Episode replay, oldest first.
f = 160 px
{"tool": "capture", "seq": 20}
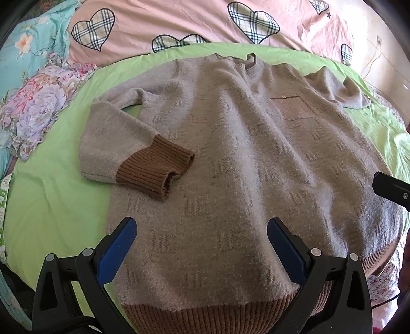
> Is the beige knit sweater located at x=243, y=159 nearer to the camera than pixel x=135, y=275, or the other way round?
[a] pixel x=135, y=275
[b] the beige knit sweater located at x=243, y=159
a
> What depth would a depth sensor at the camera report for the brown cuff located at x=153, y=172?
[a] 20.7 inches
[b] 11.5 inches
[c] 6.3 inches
c
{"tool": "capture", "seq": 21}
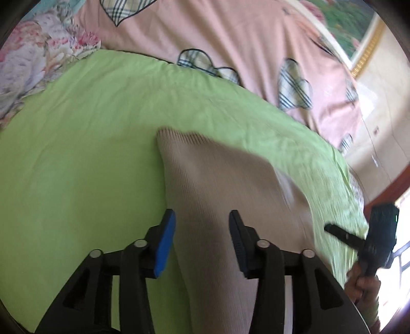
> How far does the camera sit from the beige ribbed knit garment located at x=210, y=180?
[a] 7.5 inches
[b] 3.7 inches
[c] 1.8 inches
a
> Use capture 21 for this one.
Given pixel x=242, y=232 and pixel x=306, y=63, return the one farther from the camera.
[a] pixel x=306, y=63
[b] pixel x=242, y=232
a
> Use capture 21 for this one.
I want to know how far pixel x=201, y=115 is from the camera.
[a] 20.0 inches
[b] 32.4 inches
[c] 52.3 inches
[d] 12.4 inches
d
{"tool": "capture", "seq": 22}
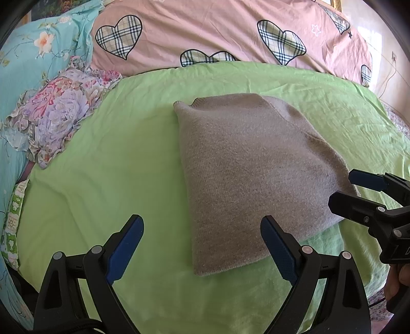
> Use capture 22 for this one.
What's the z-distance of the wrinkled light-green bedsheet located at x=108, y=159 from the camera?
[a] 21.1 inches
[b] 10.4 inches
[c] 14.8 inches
b
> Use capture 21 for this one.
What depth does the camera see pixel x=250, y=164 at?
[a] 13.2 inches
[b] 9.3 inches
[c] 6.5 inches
b
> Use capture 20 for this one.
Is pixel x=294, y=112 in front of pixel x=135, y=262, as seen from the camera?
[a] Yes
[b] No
b
